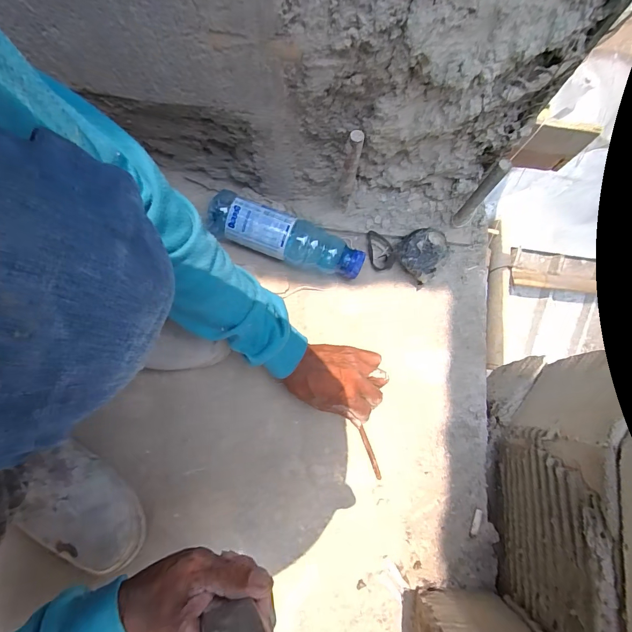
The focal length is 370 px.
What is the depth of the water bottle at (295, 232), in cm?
51.3
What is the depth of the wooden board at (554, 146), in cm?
59.5
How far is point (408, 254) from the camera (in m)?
0.49
